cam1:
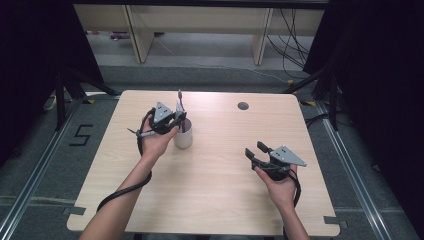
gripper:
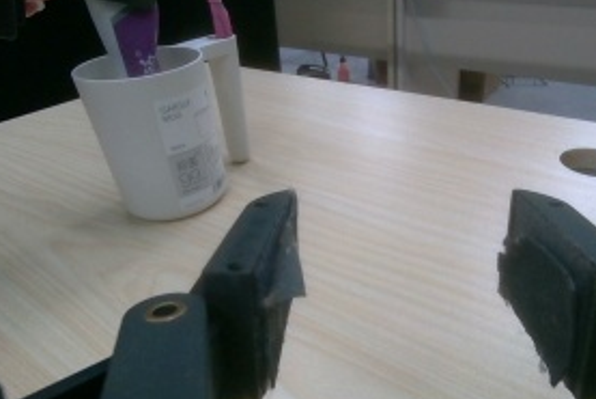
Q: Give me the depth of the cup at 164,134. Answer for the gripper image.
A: 27.7 cm
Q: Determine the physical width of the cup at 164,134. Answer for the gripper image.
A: 7.3 cm
